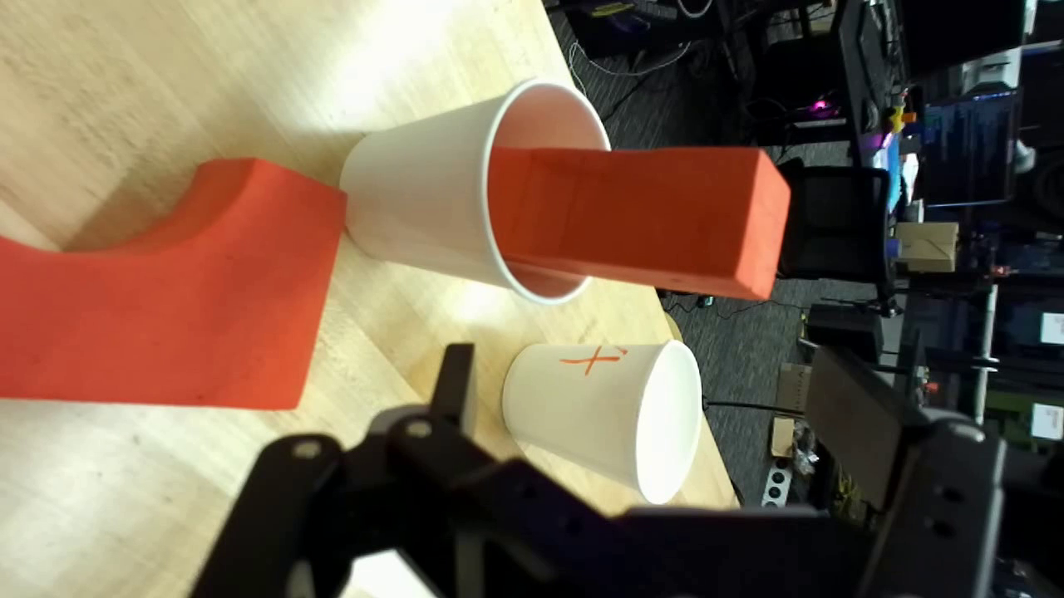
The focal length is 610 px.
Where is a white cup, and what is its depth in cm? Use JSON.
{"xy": [600, 401], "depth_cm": 30.0}
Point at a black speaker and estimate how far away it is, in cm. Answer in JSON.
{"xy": [844, 326], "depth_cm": 466.8}
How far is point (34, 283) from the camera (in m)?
0.14
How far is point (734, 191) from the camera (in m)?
0.17
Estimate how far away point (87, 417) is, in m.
0.19
